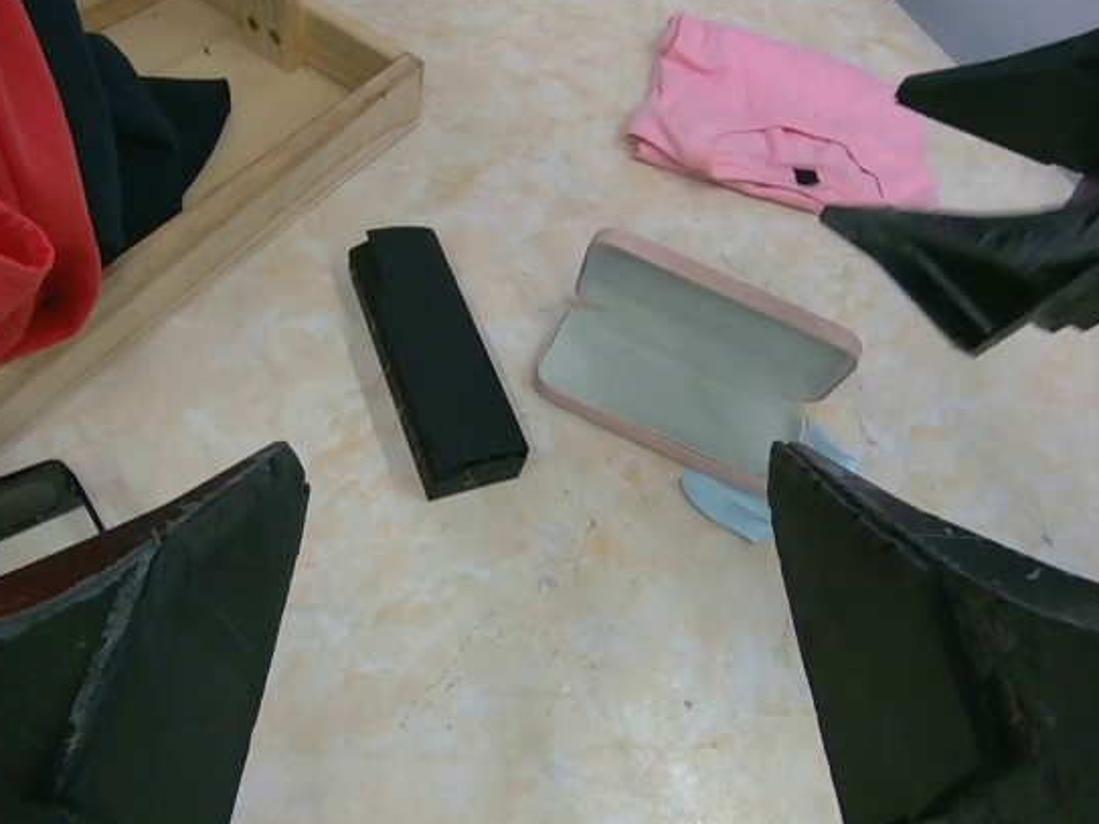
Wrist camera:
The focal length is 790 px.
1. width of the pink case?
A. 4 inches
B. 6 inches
A
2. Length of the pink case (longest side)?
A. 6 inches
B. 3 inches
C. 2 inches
A
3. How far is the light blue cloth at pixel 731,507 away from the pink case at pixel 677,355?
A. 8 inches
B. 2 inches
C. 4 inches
C
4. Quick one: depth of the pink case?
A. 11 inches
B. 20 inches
B
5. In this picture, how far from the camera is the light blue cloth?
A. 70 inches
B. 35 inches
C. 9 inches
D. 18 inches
D
